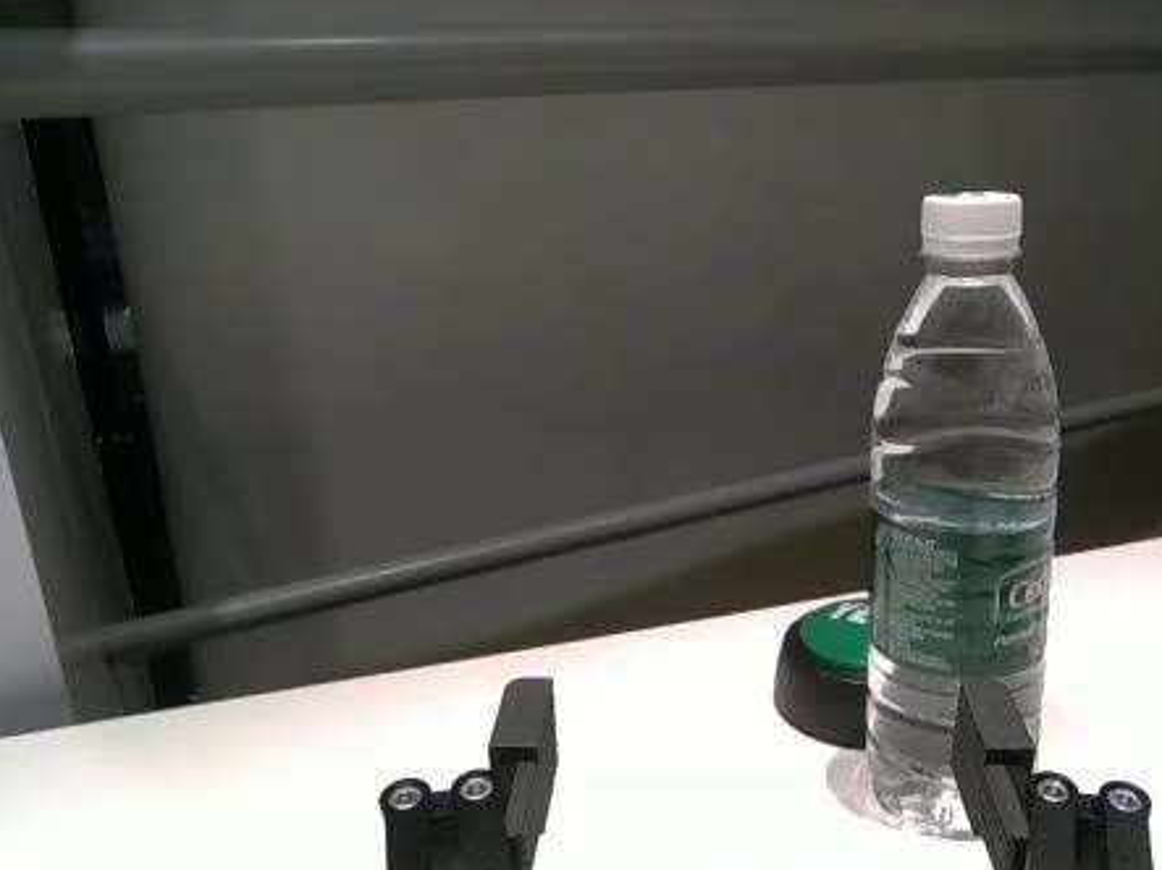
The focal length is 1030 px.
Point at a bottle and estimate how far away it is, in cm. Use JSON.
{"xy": [963, 465], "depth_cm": 32.8}
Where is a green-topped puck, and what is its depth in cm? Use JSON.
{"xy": [824, 648], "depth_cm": 43.6}
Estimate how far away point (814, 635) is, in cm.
44.6
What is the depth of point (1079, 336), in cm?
119.7
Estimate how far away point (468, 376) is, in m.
0.898
